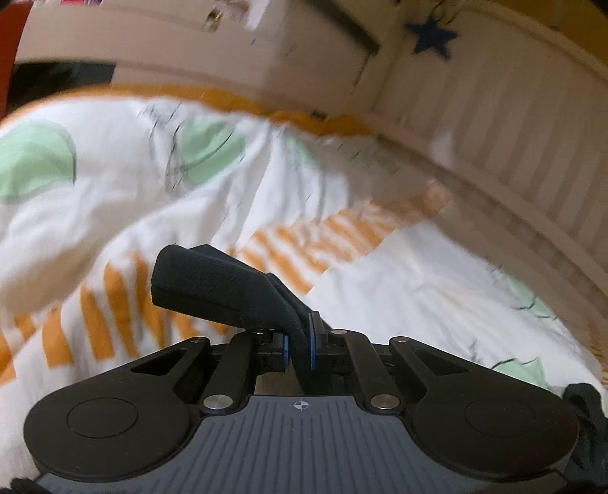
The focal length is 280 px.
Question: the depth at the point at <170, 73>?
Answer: 0.48 m

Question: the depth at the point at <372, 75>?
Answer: 0.96 m

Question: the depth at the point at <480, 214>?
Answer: 0.89 m

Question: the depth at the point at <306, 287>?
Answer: 0.32 m

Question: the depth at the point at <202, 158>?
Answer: 0.36 m

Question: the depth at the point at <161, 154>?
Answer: 0.30 m

